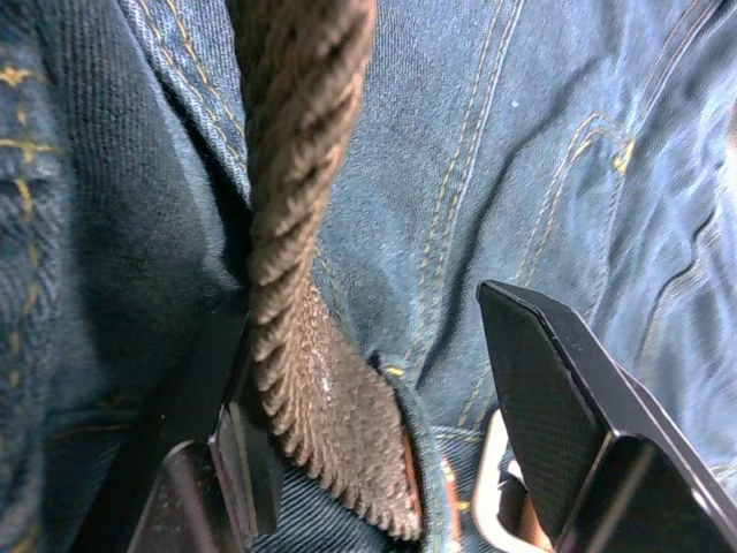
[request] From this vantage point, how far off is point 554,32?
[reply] 166mm
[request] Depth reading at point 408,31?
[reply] 123mm
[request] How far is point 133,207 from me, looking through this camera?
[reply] 76mm
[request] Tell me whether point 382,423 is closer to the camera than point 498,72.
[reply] Yes
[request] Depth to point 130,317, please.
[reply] 80mm
